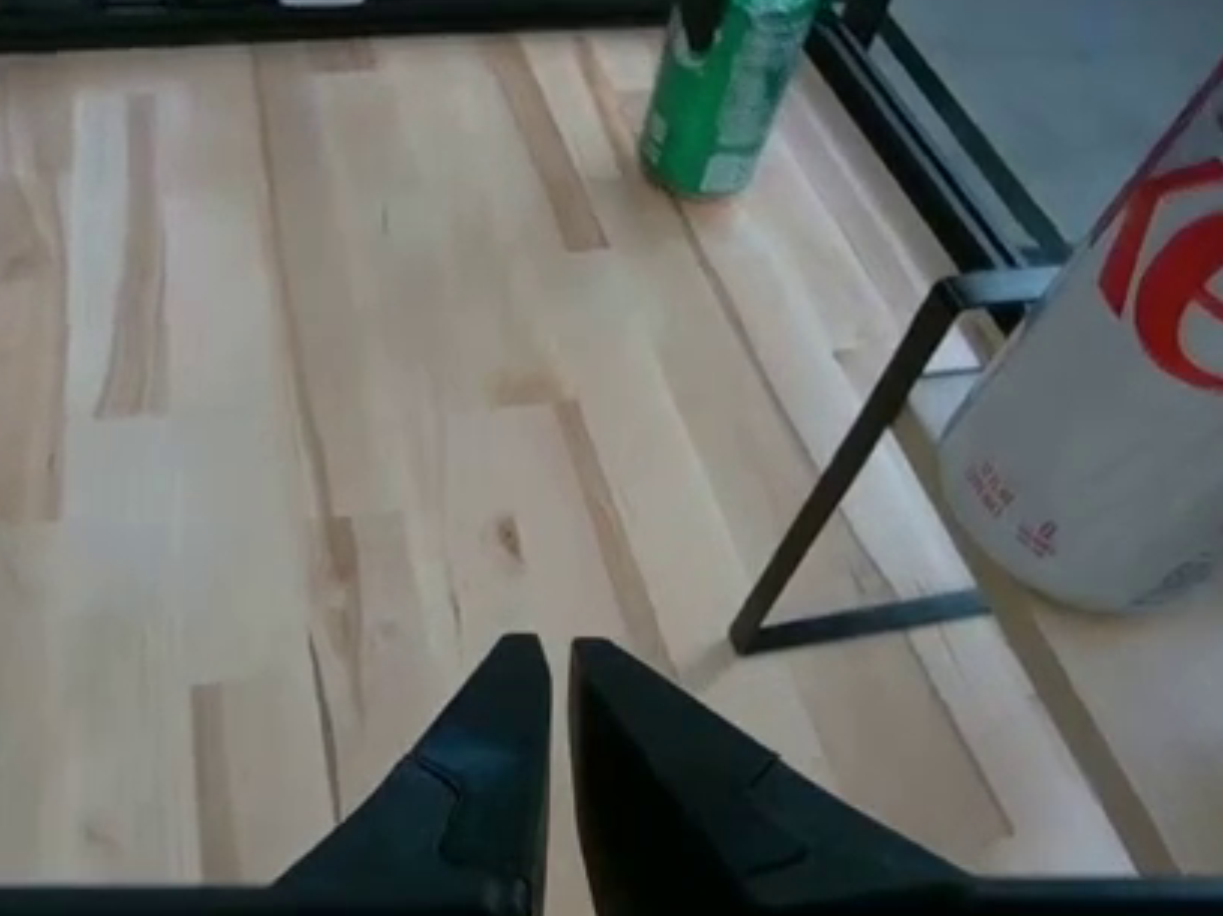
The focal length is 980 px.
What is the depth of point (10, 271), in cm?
45.7
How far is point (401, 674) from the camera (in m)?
0.358
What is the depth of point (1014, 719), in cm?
36.9
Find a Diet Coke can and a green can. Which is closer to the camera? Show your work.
Diet Coke can: pixel (1221, 364), depth ≈ 16.1 cm
Green can: pixel (719, 106), depth ≈ 48.0 cm
Depths: 16.1 < 48.0
Closer: Diet Coke can
